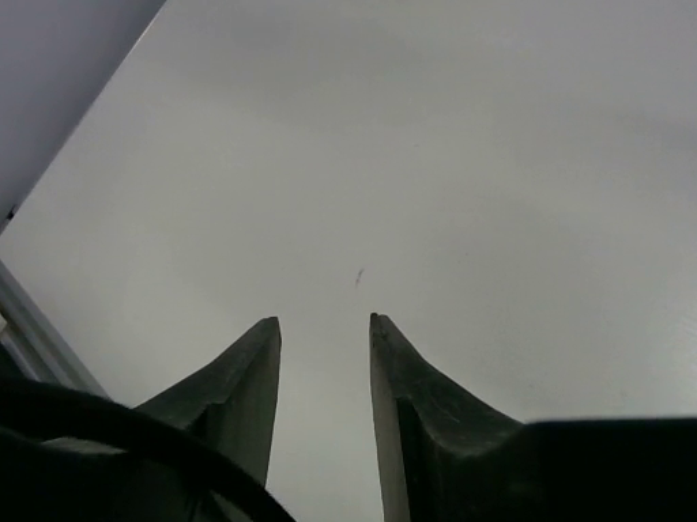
- Depth estimate for pixel (x=587, y=180), please. Use a full sentence.
- The distance between the lens and pixel (x=587, y=180) is 31.4 centimeters.
- Tell me: pixel (x=294, y=166) or pixel (x=670, y=103), which is nearer the camera? Use a full sentence.
- Between pixel (x=294, y=166) and pixel (x=670, y=103), the one more in the foreground is pixel (x=670, y=103).
- How far off is pixel (x=297, y=496) from pixel (x=579, y=224)? Use a full sentence.
- Pixel (x=579, y=224) and pixel (x=297, y=496) are 23.1 centimeters apart.
- Range to pixel (x=297, y=496)? Use a full sentence.
- Measured from the camera, pixel (x=297, y=496) is 32.3 centimeters away.
- Using depth, how far is pixel (x=587, y=180) from pixel (x=203, y=398)? Use a full sentence.
- The actual distance between pixel (x=587, y=180) and pixel (x=203, y=398) is close to 28.8 centimeters.
